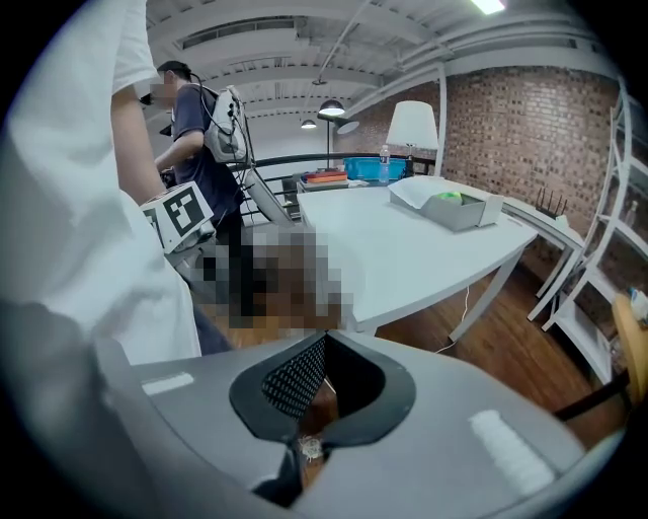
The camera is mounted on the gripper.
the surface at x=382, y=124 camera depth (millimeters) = 2677
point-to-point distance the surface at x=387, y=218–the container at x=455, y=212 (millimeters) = 148
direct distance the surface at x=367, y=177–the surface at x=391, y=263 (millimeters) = 924
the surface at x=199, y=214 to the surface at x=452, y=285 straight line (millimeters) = 345
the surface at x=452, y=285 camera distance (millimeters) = 154
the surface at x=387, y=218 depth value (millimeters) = 338
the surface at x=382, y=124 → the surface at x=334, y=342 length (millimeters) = 4105
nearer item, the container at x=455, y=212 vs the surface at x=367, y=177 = container at x=455, y=212
